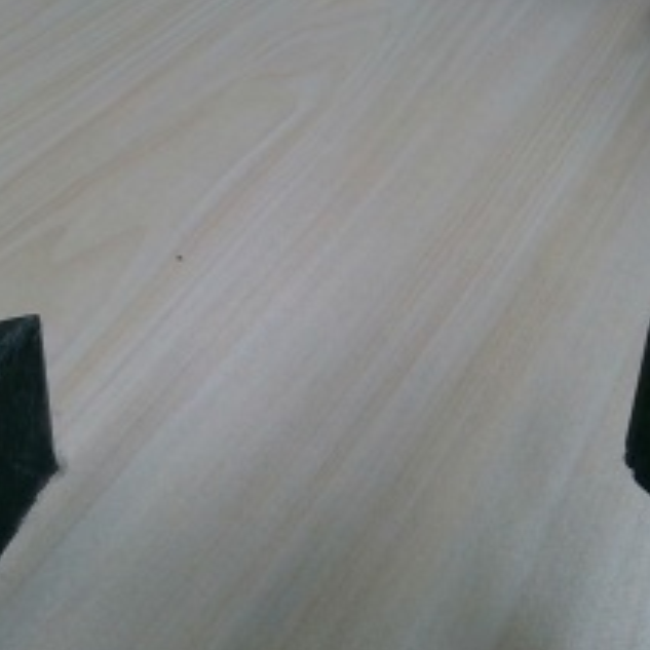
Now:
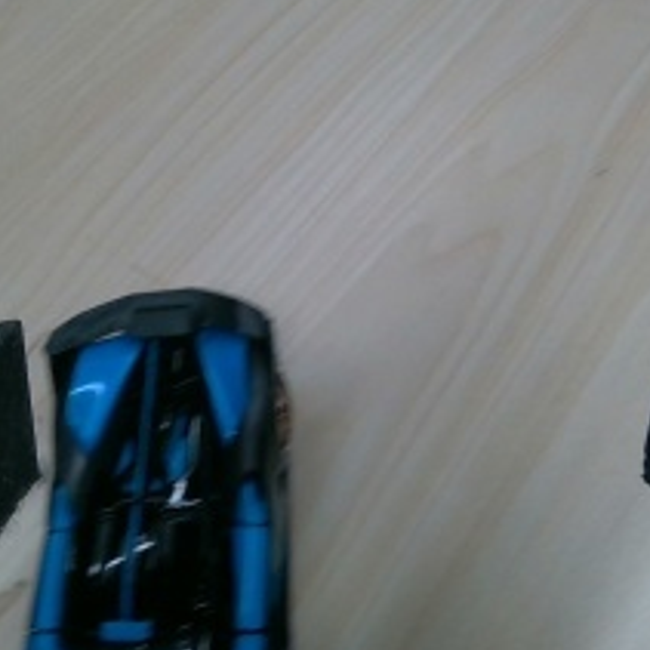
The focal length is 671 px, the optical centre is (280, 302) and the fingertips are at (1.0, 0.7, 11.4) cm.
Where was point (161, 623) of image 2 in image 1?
out of view
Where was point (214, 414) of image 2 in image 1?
out of view
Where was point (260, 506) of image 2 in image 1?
out of view
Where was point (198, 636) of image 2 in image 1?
out of view
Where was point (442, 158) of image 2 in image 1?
[11, 239]
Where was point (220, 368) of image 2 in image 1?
out of view
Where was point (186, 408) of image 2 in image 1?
out of view
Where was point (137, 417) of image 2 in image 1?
out of view
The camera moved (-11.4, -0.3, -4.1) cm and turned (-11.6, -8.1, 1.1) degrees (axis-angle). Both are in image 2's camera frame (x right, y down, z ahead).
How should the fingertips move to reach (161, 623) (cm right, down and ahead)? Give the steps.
Same point in image 1: out of view, so can't triangulate
Estimated depth ≈ 15.2 cm
Right of the camera = (x - centre x) · depth / focal length = (161 - 280) · 15.2 / 671 = -2.7 cm
Down from the camera = (y - centre y) · depth / focal length = (623 - 302) · 15.2 / 671 = 7.3 cm
From the fingertips = (right, down, depth) - fingertips = (-2.7, 7.3, 15.2) - (1.0, 0.7, 11.4) = (-3.7, 6.6, 3.8) cm
Would closing now pinch that exact spot? no
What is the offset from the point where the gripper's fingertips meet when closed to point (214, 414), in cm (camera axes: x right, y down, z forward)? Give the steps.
Same point in image 1: out of view, so can't triangulate
Estimated depth ≈ 17.1 cm
Right of the camera = (x - centre x) · depth / focal length = (214 - 280) · 17.1 / 671 = -1.7 cm
Down from the camera = (y - centre y) · depth / focal length = (414 - 302) · 17.1 / 671 = 2.9 cm
From the fingertips = (right, down, depth) - fingertips = (-1.7, 2.9, 17.1) - (1.0, 0.7, 11.4) = (-2.7, 2.2, 5.7) cm
Would closing now pinch that exact spot? no
